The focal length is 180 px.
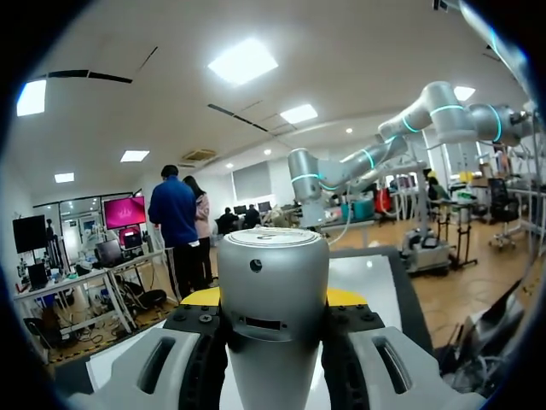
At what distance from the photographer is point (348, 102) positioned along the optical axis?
277.2cm

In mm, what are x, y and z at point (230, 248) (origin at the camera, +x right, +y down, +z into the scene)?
(-19, 16, 72)

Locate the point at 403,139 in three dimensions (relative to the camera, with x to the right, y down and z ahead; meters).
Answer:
(0.562, -0.321, 0.618)

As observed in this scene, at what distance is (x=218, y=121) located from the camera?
2804 millimetres

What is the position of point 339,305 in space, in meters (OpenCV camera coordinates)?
(0.031, 0.047, 0.079)

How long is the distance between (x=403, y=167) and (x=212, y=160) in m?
4.80

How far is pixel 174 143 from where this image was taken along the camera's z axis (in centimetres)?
308.1

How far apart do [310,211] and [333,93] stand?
2.80 meters

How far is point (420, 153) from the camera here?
3566mm

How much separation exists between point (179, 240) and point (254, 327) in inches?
64.38

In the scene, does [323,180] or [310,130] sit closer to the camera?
[323,180]

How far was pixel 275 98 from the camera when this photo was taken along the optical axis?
245.0 cm

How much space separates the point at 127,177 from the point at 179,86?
3.92m

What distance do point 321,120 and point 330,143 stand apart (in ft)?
4.77

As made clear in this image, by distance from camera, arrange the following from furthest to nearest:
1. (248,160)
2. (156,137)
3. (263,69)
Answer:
(248,160) > (156,137) > (263,69)

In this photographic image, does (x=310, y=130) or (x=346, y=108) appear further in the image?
(x=310, y=130)

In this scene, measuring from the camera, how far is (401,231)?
9.922 feet

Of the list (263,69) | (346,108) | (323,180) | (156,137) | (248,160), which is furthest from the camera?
(248,160)

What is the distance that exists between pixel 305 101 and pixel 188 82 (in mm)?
1933

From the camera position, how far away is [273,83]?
203.0 cm

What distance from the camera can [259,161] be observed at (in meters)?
5.58

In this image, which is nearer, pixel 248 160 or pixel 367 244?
pixel 367 244

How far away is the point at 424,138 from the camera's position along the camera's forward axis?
3.43m
